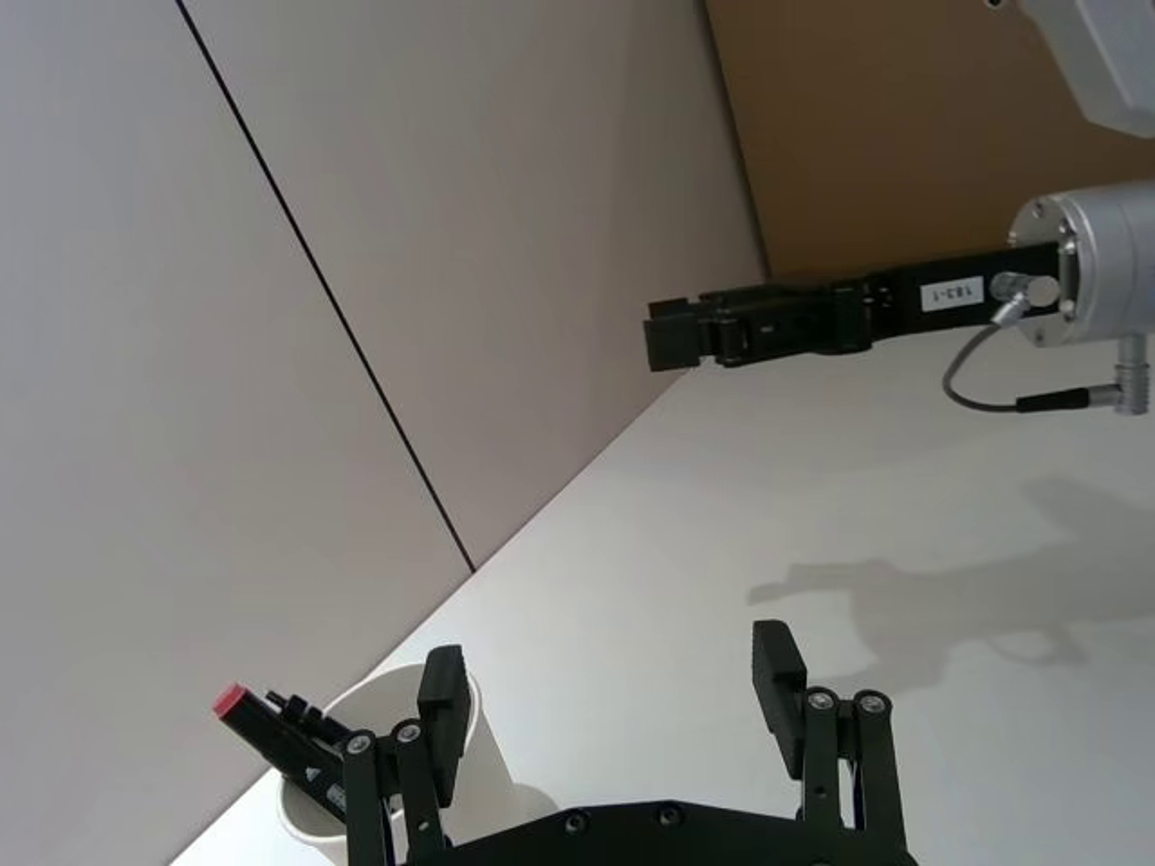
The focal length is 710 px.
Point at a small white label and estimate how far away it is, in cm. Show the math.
Location: (957, 293)
Endpoints: (923, 298), (981, 289)
Size in the image = sqrt((981 - 923)^2 + (298 - 289)^2) = 59 px
Real size: about 2.0 cm
Depth = focal length * real size / size in the image = 710 * 2.0 / 59 = 24.1 cm
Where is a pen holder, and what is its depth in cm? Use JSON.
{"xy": [374, 704], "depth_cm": 32.5}
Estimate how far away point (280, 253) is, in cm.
46.9
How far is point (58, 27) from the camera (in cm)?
37.7
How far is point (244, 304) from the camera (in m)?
0.452
